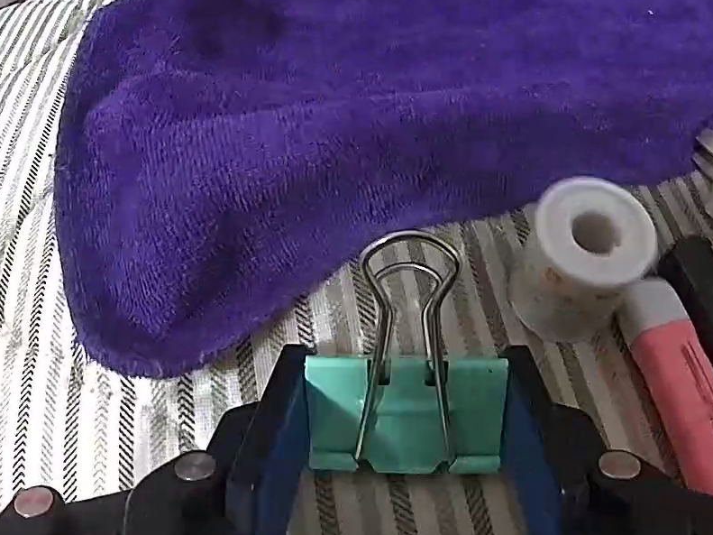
**Turned a quarter turn clockwise, would the teal binder clip sit above the tape roll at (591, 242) in the picture?**
yes

**Cropping in from just one edge, from which edge, bottom or top, would the tape roll survive longer than the teal binder clip?**
bottom

**To move the tape roll toward the frame edge it is already nearest, should the wrist yaw left or right?**
left

**Cropping slivers off the image's lower edge, which object is lost sooner, the teal binder clip or the tape roll?**
the teal binder clip

